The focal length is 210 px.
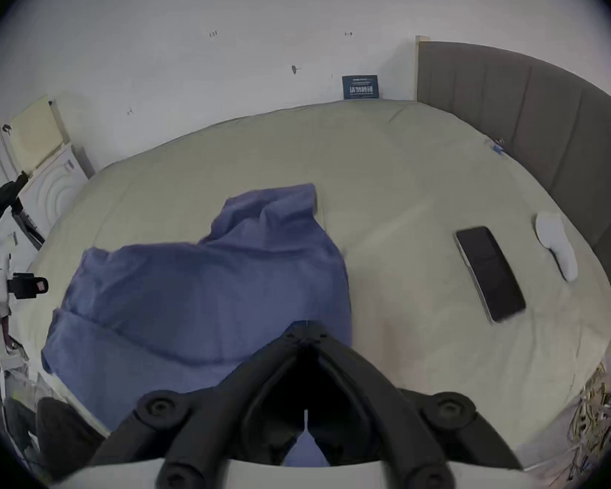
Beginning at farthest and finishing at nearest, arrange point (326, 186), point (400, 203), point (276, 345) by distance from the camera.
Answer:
point (326, 186), point (400, 203), point (276, 345)

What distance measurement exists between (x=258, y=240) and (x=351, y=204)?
0.159 metres

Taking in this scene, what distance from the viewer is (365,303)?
0.228m

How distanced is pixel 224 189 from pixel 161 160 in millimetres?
520

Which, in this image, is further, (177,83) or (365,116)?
(177,83)

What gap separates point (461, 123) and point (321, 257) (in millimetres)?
632

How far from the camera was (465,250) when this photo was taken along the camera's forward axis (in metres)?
0.238

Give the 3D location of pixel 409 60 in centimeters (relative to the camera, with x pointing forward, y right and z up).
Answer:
(65.5, 50.0, 87.0)

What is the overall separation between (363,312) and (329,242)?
97 millimetres

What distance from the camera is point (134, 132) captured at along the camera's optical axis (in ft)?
2.829

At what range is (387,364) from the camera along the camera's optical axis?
0.599 ft

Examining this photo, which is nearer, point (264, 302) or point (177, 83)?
point (264, 302)

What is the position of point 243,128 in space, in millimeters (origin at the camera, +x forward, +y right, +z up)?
(711, -245, 446)

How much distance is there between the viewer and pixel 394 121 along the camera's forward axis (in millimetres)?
536

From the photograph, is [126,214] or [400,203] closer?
[400,203]

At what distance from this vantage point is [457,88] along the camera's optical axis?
440mm

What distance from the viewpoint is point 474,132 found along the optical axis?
40.1 cm

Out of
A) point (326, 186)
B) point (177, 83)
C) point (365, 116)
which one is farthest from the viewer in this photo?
point (177, 83)

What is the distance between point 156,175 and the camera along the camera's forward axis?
0.571m

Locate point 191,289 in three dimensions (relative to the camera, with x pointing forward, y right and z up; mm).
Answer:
(232, -141, -58)

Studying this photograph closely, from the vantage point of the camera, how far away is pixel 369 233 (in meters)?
0.286

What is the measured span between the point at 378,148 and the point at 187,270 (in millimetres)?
450

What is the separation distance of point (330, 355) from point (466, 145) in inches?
22.17
